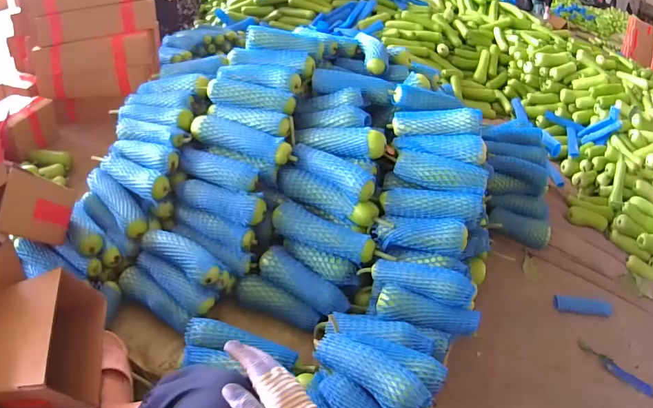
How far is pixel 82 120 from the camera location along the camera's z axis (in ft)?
5.149

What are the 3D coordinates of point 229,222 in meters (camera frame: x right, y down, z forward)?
(-0.225, 0.044, 0.973)

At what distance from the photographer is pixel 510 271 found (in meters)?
1.207

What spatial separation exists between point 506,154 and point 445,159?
39.8cm

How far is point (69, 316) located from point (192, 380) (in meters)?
0.394

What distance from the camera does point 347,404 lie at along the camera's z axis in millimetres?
667

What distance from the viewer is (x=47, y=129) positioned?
142.6 cm

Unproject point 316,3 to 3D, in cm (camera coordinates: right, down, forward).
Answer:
(-0.5, -116.0, 228.7)

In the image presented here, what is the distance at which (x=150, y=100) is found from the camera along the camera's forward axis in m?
1.110

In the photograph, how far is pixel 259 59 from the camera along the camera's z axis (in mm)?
1141

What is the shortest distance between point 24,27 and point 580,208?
2401mm

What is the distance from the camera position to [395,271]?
917 millimetres

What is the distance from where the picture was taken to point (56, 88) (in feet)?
4.849

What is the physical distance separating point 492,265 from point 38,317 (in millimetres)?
1185

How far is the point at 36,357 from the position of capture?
549 millimetres

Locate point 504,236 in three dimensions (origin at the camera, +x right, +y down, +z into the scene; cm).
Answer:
(59.3, 10.3, 130.4)

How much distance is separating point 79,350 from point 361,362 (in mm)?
525
